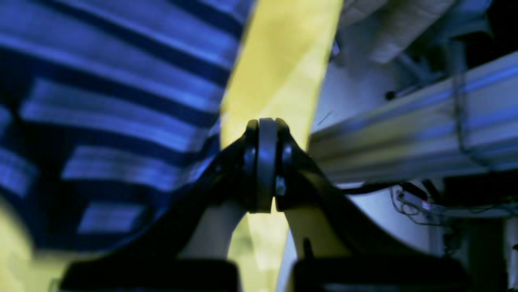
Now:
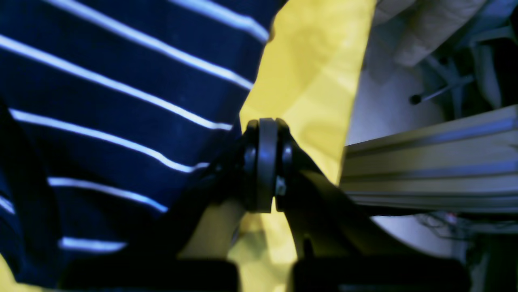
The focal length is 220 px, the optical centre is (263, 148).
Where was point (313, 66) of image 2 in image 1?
[287, 63]
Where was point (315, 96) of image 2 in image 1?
[290, 90]
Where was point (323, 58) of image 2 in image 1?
[296, 57]
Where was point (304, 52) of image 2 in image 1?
[279, 52]
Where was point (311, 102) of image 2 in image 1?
[286, 95]
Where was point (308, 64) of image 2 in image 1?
[283, 62]
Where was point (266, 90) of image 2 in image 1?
[245, 85]
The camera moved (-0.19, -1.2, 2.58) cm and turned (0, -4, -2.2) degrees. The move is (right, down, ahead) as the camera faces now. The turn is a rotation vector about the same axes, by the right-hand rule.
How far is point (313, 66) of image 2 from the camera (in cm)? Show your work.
Match in image 1: (287, 63)
Lens distortion: small
Corrected for the turn = (287, 63) rotated by (0, 4, 2.2) degrees = (306, 63)
Parallax in x = 306 − 313 = -7 px, too small to triangulate
Depth ≈ 22.8 cm
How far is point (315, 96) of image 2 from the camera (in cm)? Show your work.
Match in image 1: (290, 90)
Lens distortion: small
Corrected for the turn = (290, 90) rotated by (0, 4, 2.2) degrees = (308, 91)
Parallax in x = 308 − 315 = -7 px, too small to triangulate
Depth ≈ 22.1 cm
